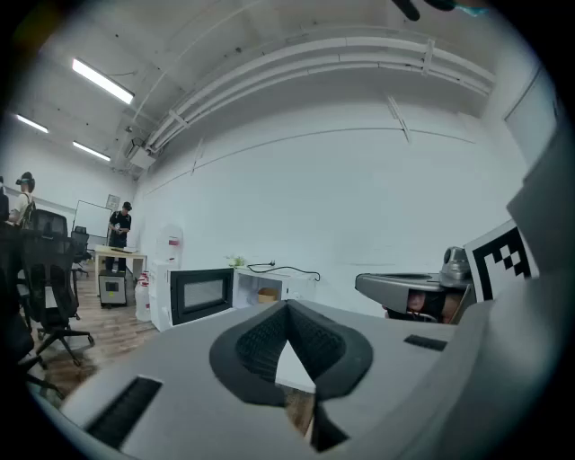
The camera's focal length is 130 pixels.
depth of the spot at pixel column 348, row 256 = 872 millimeters
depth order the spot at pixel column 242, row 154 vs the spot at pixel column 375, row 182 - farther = the spot at pixel column 242, row 154
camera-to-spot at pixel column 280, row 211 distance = 1102 millimeters
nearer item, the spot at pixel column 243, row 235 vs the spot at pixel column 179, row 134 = the spot at pixel column 243, row 235
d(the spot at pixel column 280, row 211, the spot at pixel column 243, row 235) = 405 millimeters
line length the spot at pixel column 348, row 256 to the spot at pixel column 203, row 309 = 917 millimeters
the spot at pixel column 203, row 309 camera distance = 557 millimeters
